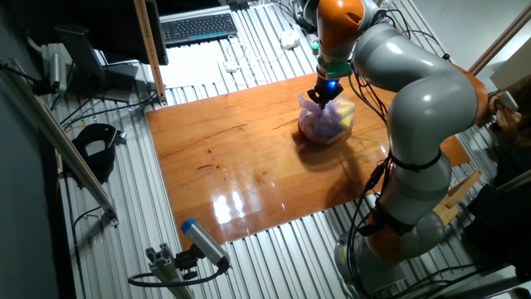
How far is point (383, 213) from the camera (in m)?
0.943
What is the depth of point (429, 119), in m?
0.739
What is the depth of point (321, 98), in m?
1.287
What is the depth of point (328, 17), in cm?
99.6
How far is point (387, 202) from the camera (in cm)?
93.8
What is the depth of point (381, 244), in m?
0.954
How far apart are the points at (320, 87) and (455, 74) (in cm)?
51.0
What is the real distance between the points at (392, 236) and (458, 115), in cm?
34.5
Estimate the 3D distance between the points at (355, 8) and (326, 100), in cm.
39.0
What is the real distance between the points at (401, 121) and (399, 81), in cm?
15.2
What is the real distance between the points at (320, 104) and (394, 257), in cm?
58.2
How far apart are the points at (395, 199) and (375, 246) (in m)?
0.139
